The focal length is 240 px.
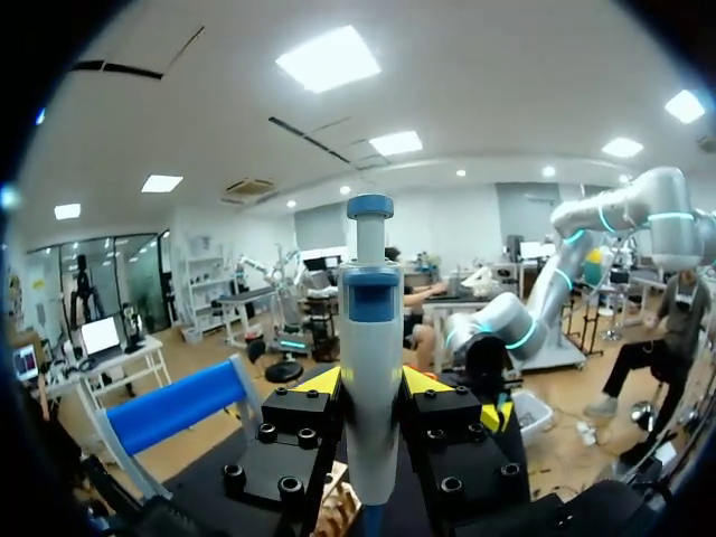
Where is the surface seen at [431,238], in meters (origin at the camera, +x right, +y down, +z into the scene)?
(1.361, -0.915, 5.100)

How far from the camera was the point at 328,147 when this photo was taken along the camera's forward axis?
276.7cm

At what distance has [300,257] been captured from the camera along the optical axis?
3615mm

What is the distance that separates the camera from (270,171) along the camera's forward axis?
10.511ft

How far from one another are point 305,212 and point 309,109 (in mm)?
4530

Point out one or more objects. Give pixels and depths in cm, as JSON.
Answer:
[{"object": "pipette", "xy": [369, 324], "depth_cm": 8.6}]

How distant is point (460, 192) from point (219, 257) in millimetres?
5338

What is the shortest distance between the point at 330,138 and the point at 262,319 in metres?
3.75

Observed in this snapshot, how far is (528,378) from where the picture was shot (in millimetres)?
1621

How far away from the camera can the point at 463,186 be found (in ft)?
15.45

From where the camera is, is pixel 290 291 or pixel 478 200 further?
pixel 478 200

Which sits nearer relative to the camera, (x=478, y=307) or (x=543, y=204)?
(x=478, y=307)

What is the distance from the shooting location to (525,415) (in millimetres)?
1052

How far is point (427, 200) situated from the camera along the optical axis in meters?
4.99

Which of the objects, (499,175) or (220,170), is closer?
(220,170)

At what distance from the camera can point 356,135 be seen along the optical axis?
8.333 ft

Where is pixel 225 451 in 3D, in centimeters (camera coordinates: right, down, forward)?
(-34.9, 41.5, 38.2)

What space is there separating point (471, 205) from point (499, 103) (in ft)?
10.49
